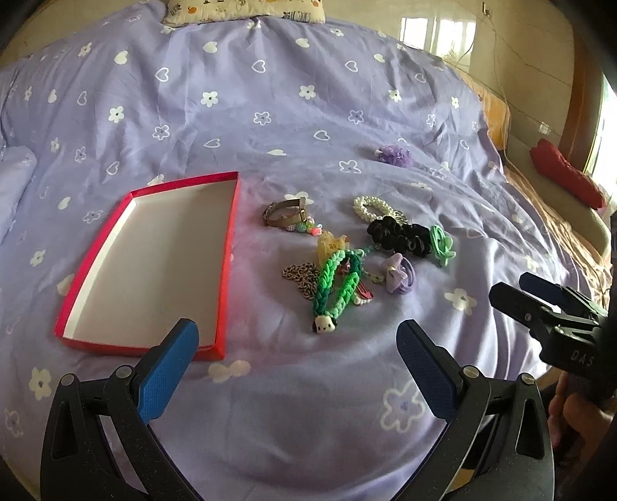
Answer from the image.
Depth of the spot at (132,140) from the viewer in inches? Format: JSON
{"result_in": 15.9}
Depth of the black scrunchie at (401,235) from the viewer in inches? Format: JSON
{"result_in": 10.8}
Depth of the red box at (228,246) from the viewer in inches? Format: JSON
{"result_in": 9.5}
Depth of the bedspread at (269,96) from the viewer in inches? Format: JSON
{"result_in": 19.5}
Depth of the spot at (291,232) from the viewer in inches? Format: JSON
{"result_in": 11.7}
